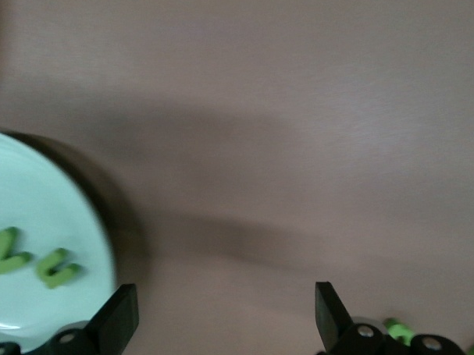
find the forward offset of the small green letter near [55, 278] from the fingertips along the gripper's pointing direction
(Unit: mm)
about 52 mm

